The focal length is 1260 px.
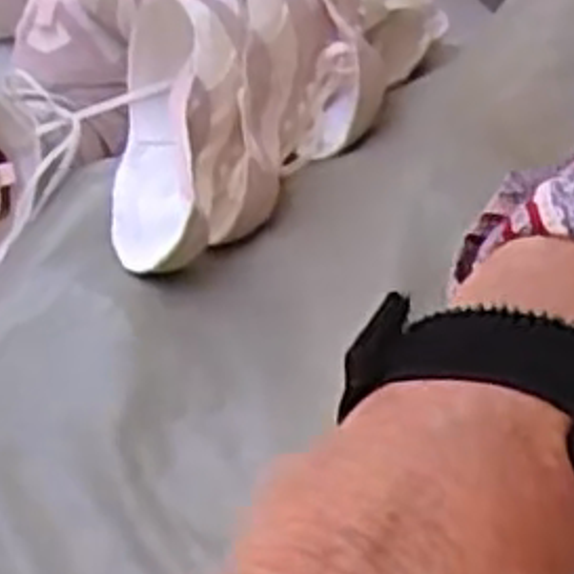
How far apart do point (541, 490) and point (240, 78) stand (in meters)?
0.612

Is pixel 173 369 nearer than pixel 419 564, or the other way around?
pixel 419 564

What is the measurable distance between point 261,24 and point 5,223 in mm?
271

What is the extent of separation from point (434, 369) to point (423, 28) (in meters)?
0.741

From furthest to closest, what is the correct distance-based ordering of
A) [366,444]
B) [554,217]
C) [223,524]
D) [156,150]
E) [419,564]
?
1. [156,150]
2. [223,524]
3. [554,217]
4. [366,444]
5. [419,564]

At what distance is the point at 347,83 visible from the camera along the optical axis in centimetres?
84.7

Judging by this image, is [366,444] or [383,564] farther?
[366,444]

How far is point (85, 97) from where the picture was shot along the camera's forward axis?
42.93 inches

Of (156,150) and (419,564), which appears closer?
(419,564)

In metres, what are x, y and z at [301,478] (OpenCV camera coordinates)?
(0.002, 0.033, 0.224)

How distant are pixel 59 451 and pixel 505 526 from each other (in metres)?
0.468

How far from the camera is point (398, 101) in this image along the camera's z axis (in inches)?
33.92

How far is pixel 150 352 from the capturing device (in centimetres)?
70.9

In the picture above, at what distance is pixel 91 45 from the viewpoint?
1081 millimetres

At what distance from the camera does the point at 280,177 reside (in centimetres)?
83.1

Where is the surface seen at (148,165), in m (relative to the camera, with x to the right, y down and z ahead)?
(-0.099, -0.087, 0.897)

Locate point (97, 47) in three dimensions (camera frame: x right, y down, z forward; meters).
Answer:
(-0.164, -0.208, 1.080)

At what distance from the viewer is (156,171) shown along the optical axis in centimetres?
89.2

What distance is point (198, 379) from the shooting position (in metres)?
0.693

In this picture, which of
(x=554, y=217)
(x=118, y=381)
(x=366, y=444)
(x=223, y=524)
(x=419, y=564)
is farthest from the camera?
(x=118, y=381)

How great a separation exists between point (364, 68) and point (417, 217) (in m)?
0.177

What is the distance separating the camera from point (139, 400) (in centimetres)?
68.0

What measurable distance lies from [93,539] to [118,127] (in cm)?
53.4
